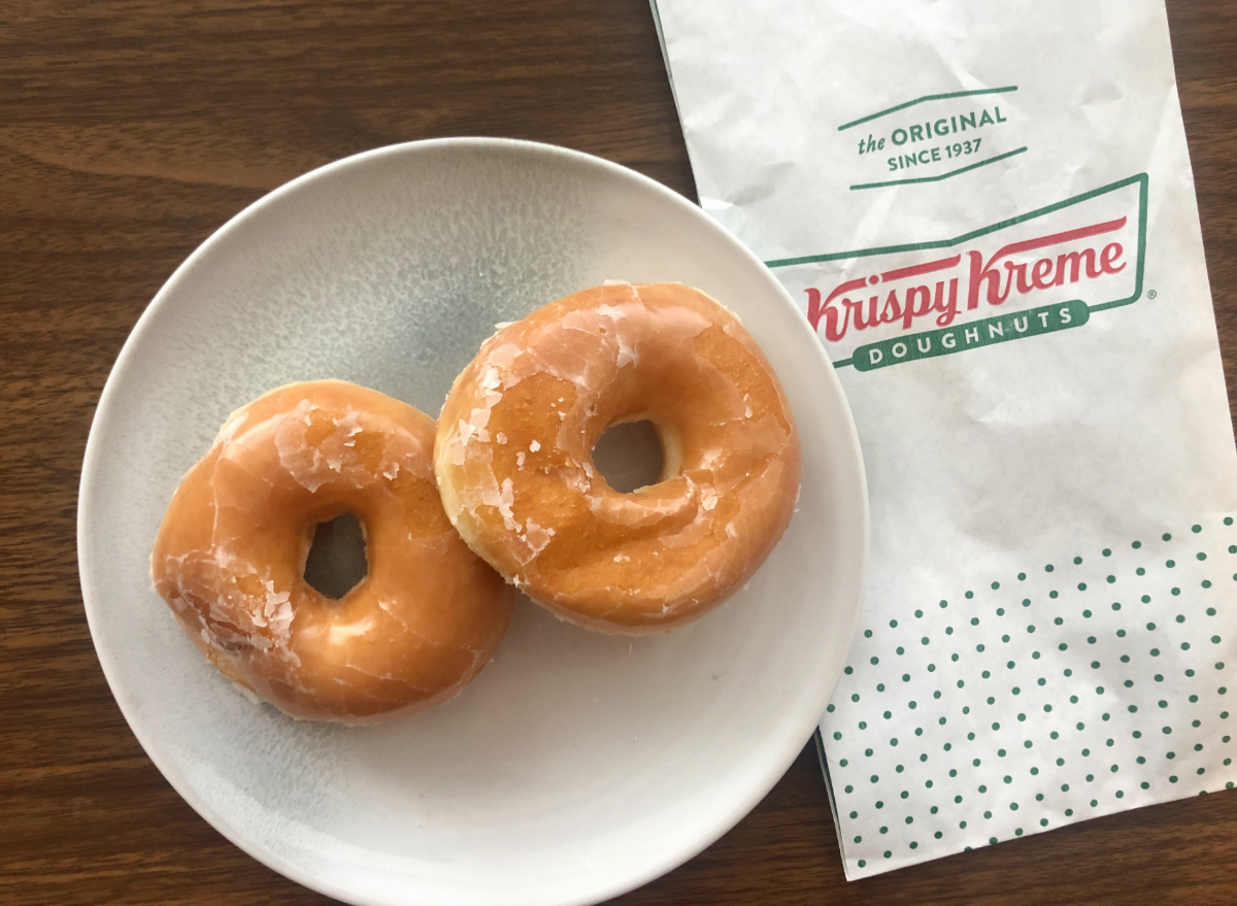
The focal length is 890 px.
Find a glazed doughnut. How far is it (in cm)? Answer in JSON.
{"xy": [561, 427], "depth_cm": 21.6}
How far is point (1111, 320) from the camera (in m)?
0.275
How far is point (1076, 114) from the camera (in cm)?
27.1
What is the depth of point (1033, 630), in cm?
27.8
